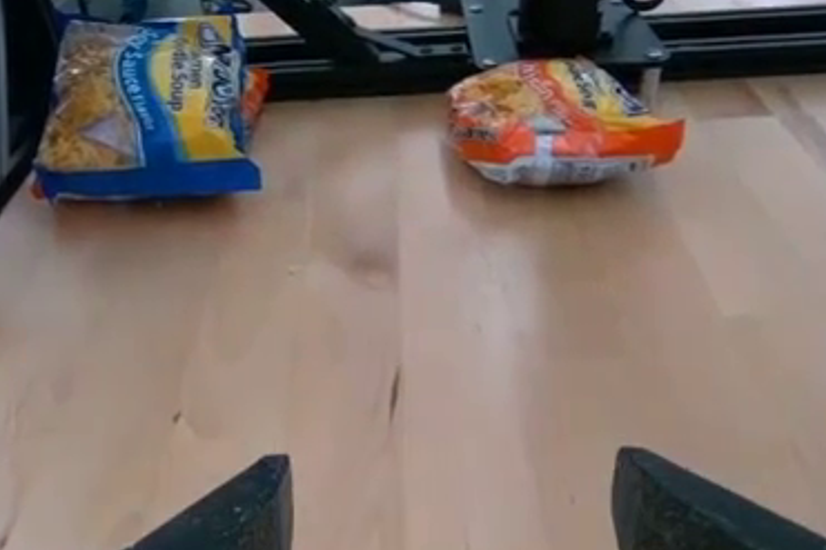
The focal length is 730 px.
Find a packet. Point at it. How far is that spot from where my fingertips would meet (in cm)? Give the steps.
Where the fingertips would meet: at (451, 494), depth ≈ 10.9 cm
Packet: at (553, 128), depth ≈ 37.2 cm
Forward = object depth − fingertip depth = 37.2 − 10.9 = 26.3 cm
Right of the fingertips ≈ 7.8 cm
Down from the fingertips ≈ -14.4 cm
Distance = √(forward² + right² + down²) = √(26.3² + 7.8² + (-14.4)²) = 31.0 cm
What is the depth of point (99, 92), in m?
0.382
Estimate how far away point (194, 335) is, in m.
0.326
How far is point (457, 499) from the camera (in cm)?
25.2
